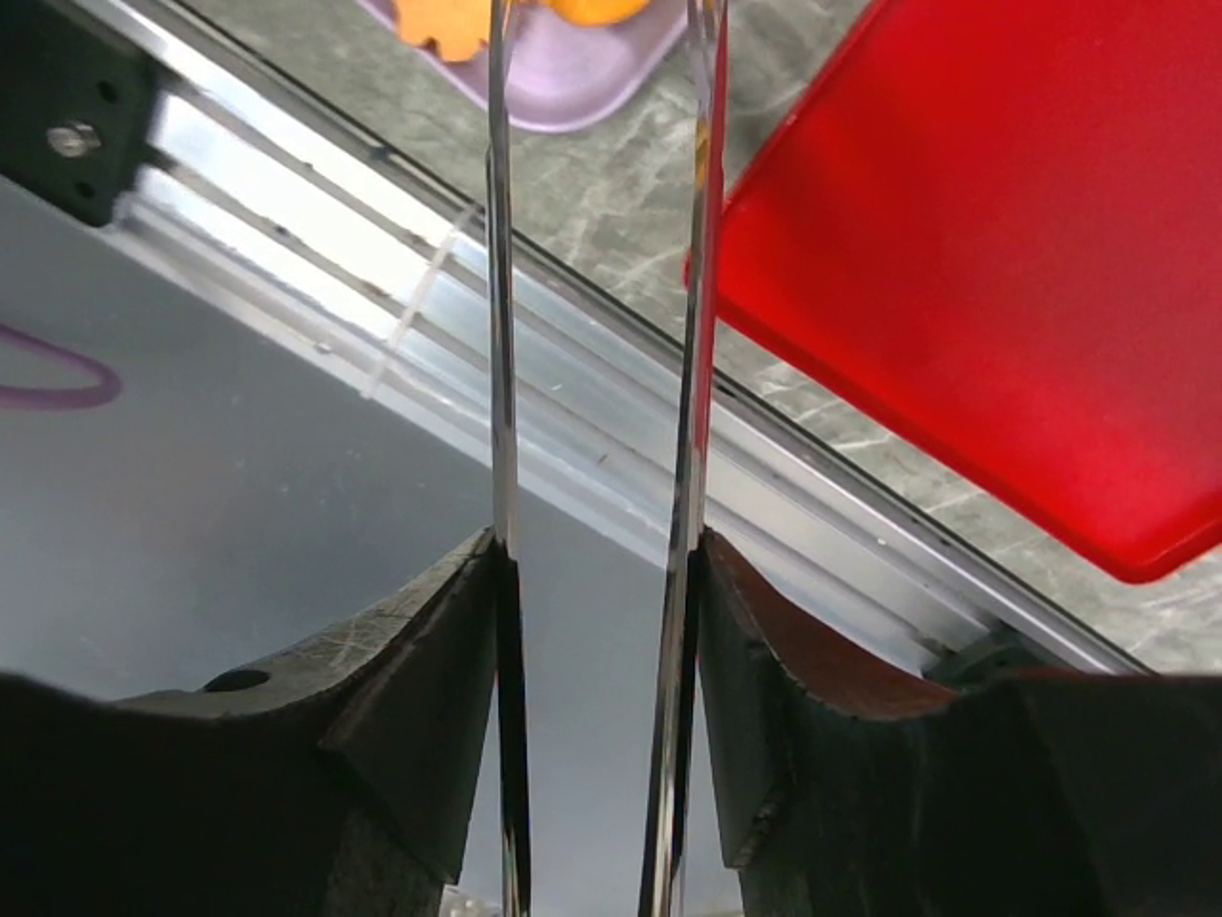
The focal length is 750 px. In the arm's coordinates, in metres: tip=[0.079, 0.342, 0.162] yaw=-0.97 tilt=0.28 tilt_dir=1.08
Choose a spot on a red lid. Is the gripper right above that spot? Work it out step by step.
Red lid: at (974, 237)
Spot straight below the gripper: (669, 264)
Error right in the image ≈ 0.102 m
Error up in the image ≈ 0.015 m
Image right, in the arm's axes = (cos(yaw), sin(yaw)) = (cos(-0.97), sin(-0.97)) = (0.565, -0.825)
Image up, in the arm's axes = (-sin(yaw), cos(yaw)) = (0.825, 0.565)
Move = error right × image right + error up × image up = 0.102 × (0.565, -0.825) + 0.015 × (0.825, 0.565) = (0.070, -0.076) m
Target = tip + move = (0.079, 0.342) + (0.070, -0.076) = (0.149, 0.266) m
Length of the move = √(0.070² + (-0.076)²) = 0.103 m
Lined up (within 0.02 m)? 0.103 ≥ 0.02, so no
